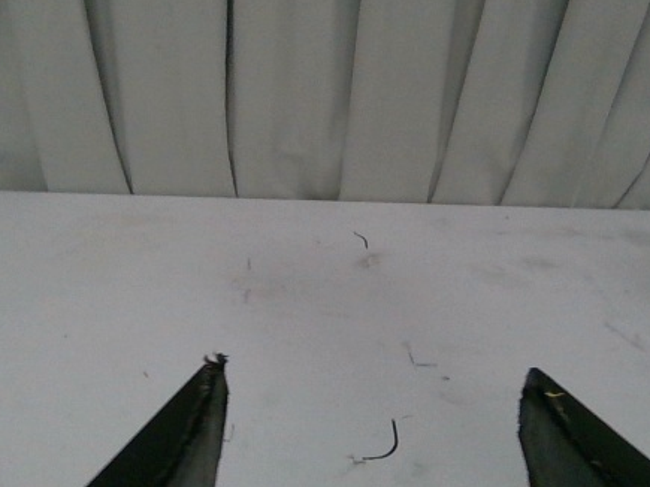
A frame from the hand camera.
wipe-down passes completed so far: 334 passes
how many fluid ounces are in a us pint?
16 fluid ounces
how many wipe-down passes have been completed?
334 passes
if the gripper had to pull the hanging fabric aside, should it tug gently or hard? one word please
gently
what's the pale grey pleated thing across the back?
It looks like a curtain hanging in folds.
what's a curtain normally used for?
It's used to block light or give privacy.
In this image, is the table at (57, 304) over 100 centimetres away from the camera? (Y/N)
N
